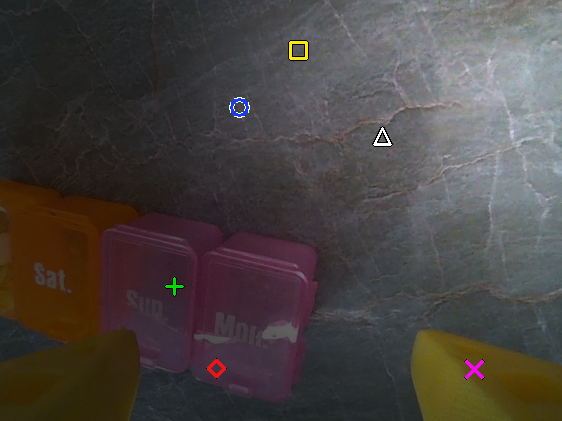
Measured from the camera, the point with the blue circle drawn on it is 10.6 cm away.
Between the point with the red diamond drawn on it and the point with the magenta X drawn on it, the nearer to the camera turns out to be the point with the magenta X drawn on it.
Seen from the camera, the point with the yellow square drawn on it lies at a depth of 9.9 cm.
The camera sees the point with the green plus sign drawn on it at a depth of 10.1 cm.
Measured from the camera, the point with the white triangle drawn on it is 10.0 cm away.
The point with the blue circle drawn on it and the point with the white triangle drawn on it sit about 4.0 cm from each other.
